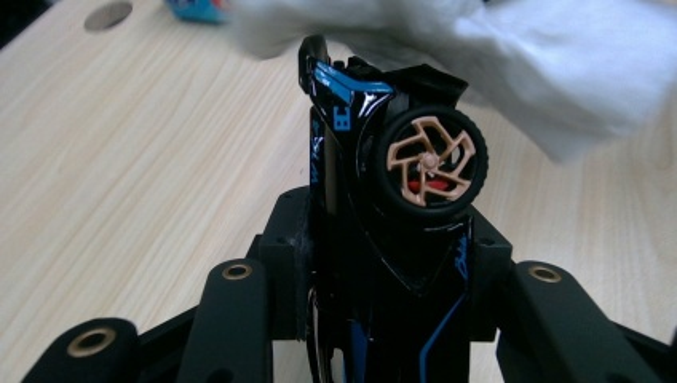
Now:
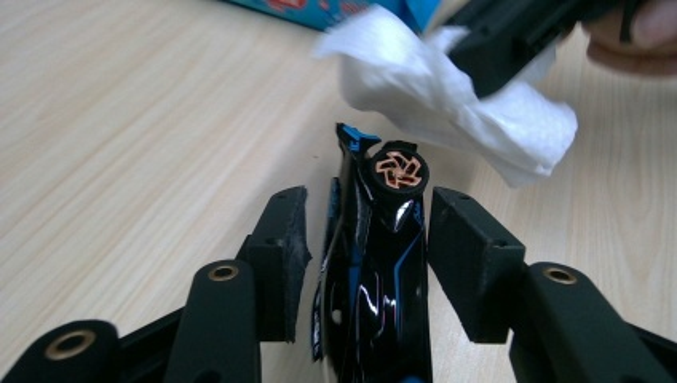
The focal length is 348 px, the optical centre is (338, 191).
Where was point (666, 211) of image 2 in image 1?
out of view
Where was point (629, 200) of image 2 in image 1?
[658, 170]
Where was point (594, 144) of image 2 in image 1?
hidden
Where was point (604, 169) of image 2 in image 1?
[625, 138]
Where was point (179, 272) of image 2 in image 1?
[181, 302]
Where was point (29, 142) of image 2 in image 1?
[54, 194]
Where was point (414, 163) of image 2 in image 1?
on the gripper
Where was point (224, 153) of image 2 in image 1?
[215, 180]
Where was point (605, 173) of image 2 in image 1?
[627, 141]
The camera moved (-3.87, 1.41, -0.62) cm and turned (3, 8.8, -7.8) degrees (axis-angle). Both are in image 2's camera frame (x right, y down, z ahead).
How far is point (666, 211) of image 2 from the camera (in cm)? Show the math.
In image 1: out of view, so can't triangulate
Estimated depth ≈ 19.8 cm
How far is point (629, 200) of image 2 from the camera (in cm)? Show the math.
In image 1: (658, 170)
Lens distortion: small
Without the rotation = (658, 170) rotated by (-3, -8.8, 7.8) degrees = (570, 225)
Disparity in x = 570 − 629 = -59 px
Pixels from centre = 570 − 338 = 232 px
Depth = (focal length × move right − pixels from centre × move ahead) ÷ disparity = (348 × (-3.87) − 232 × (-0.62)) ÷ (-59) = (-1346.76 − (-143.84)) ÷ (-59) = -1202.92 ÷ (-59) = 20.4 cm
